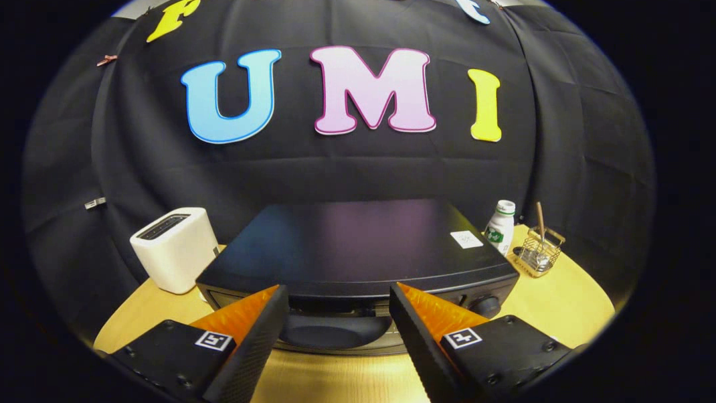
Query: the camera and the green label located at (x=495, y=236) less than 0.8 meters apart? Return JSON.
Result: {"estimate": true}
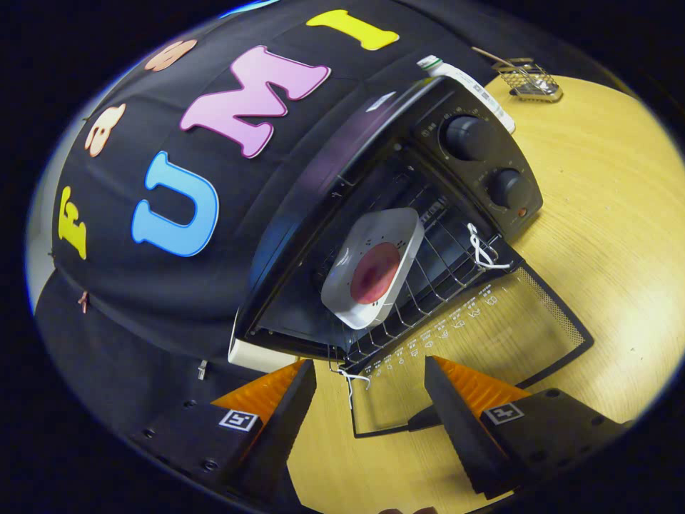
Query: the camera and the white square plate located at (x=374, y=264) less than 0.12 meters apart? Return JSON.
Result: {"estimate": false}
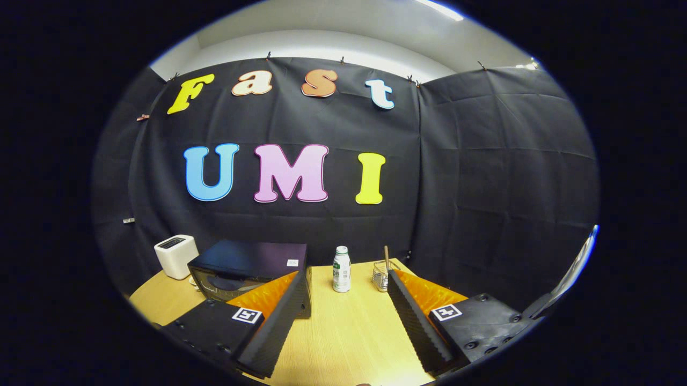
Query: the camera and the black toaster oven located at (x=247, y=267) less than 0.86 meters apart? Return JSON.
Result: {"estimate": true}
